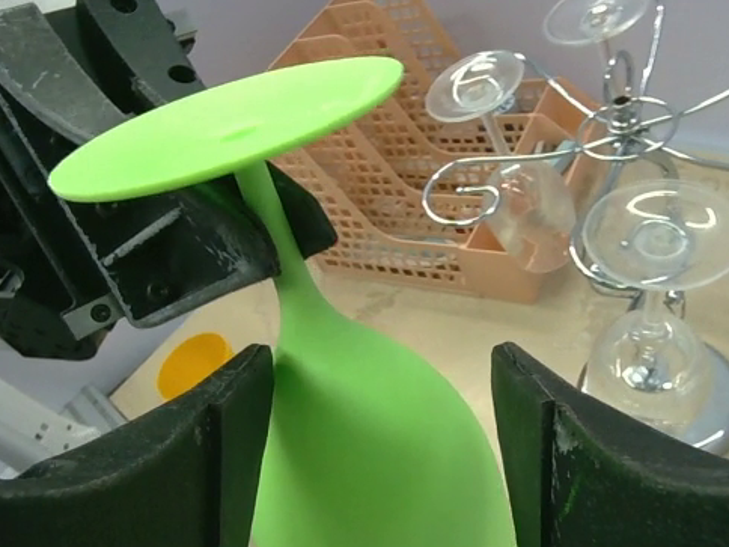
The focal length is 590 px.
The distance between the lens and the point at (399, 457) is 14 cm.
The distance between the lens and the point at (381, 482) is 14 cm.
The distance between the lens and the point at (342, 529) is 14 cm.
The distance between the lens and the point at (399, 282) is 79 cm.
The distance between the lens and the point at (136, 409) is 84 cm.
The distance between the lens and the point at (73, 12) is 19 cm.
